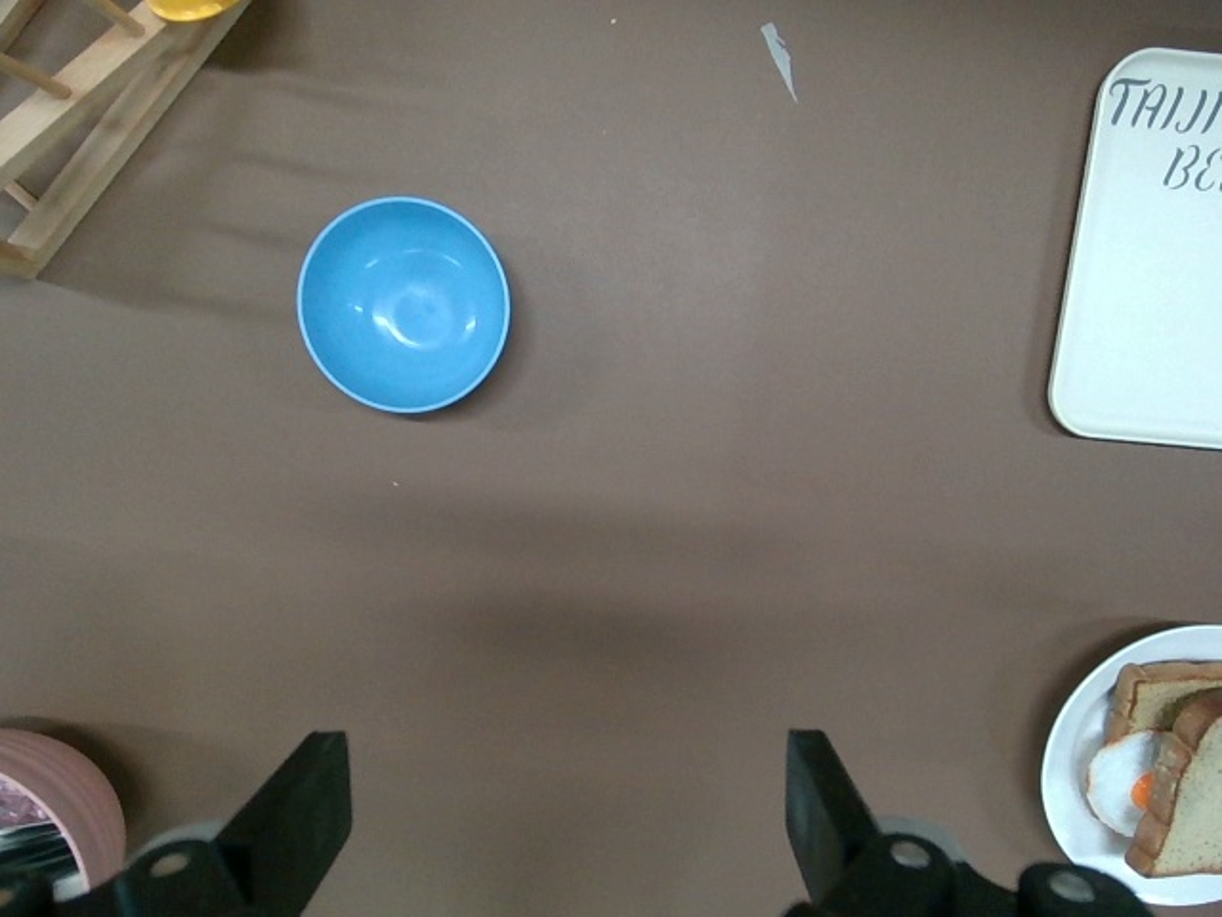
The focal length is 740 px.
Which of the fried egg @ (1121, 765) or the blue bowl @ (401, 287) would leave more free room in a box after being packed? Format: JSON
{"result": "the fried egg"}

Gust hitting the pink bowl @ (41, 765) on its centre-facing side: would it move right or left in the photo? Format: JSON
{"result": "left"}

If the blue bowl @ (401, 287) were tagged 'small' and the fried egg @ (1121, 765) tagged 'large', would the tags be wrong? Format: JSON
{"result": "yes"}

